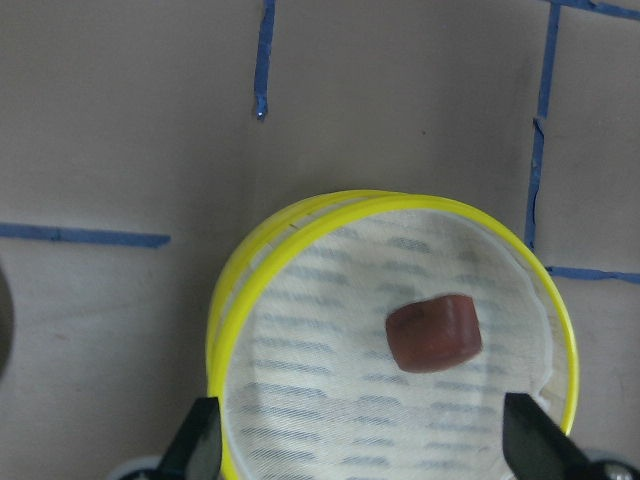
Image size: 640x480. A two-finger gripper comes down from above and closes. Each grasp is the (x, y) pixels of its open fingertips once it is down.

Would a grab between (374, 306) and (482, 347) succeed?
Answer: Yes

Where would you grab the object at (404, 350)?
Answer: [[392, 384], [461, 273]]

